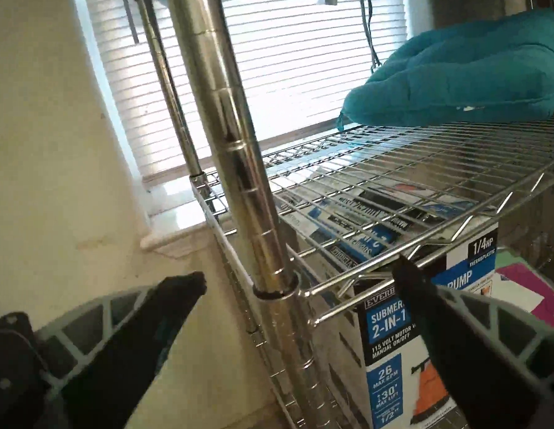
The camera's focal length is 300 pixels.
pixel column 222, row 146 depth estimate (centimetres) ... 14.5
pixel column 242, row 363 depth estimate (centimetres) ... 80.0
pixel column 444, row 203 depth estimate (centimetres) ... 26.8
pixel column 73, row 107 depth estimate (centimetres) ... 52.2
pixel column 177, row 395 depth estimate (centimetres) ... 76.0
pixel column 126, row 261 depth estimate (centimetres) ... 63.0
